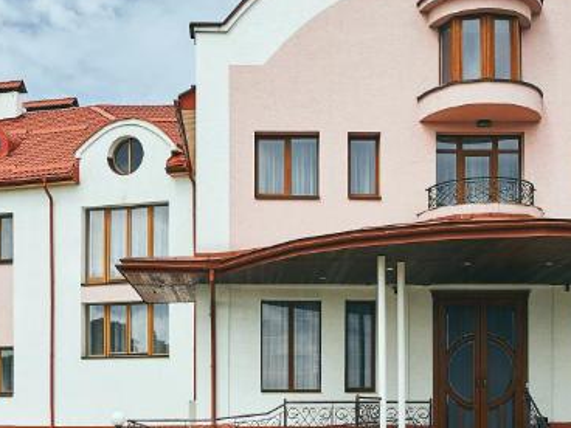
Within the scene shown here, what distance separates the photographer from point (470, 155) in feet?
79.9

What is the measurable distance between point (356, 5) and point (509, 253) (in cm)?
696

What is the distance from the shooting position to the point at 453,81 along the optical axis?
23464 mm

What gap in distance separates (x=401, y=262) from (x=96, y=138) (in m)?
8.85

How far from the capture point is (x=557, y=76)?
24.2 meters

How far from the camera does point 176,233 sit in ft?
84.5

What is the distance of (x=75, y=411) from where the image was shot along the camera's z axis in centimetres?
2637

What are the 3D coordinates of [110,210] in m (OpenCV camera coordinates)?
(-3.84, -0.09, 26.48)

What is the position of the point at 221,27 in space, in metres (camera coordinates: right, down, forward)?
(-1.31, -3.80, 24.29)

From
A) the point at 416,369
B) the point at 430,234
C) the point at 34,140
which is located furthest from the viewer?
the point at 34,140

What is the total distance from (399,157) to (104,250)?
275 inches

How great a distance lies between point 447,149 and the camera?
79.9 feet

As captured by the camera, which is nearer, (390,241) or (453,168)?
(390,241)

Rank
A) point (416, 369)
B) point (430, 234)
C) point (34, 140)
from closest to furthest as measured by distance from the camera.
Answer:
point (430, 234) → point (416, 369) → point (34, 140)

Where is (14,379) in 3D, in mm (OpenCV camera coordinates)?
(-6057, 3680, 27125)

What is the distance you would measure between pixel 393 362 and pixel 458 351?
1305mm

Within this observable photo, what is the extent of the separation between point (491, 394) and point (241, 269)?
563 cm

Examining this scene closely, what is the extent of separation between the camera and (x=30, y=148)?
97.3 ft

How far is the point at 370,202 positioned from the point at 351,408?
4.04 meters

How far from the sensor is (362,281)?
23.7m

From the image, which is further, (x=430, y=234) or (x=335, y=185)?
(x=335, y=185)

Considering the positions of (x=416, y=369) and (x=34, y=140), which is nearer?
(x=416, y=369)

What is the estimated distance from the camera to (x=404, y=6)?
2433cm
